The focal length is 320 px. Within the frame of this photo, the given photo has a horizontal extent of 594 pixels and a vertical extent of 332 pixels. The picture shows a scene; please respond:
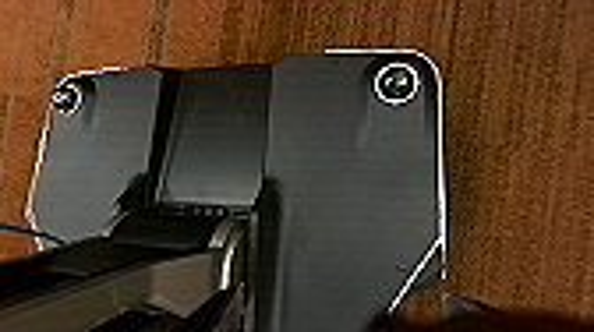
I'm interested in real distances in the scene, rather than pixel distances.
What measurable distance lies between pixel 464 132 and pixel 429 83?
0.967 ft

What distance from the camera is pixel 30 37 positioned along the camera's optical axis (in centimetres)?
93.8

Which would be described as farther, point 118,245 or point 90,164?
point 90,164

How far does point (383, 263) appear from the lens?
15.07 inches

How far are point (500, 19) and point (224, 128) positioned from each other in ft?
1.928

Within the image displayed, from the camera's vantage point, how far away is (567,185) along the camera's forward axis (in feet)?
1.939

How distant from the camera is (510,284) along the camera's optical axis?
604 mm

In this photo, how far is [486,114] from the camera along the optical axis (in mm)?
631

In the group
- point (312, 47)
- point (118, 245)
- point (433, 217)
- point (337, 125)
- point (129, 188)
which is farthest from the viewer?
point (312, 47)

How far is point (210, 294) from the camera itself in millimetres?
329

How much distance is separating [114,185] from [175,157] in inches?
3.93

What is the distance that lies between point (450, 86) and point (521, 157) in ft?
0.627

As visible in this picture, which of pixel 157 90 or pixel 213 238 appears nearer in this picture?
pixel 213 238

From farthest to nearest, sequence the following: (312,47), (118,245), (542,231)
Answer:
(312,47) → (542,231) → (118,245)

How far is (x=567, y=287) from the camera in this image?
584 mm

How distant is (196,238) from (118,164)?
0.244 metres

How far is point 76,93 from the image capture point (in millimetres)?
538

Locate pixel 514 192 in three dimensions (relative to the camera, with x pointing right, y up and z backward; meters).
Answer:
(0.419, -0.051, -0.611)

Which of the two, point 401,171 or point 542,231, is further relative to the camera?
point 542,231

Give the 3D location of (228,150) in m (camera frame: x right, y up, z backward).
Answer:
(-0.105, 0.025, -0.492)

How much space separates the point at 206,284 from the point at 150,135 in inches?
10.81

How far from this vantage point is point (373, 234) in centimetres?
39.0

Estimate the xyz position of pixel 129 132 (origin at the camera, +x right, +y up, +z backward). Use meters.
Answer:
(-0.265, 0.054, -0.506)
